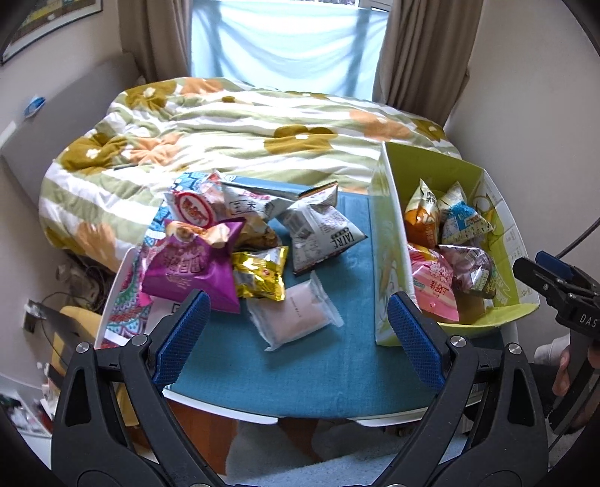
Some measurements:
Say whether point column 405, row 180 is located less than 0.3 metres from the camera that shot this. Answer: no
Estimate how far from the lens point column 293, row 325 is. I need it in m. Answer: Point column 293, row 325 sits about 0.287 metres away.
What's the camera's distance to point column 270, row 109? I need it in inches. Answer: That's 39.5 inches.
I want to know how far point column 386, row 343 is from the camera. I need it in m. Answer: That's 0.282 metres.
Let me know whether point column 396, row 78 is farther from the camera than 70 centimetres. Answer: yes
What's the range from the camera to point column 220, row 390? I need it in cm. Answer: Point column 220, row 390 sits about 24.7 centimetres away.
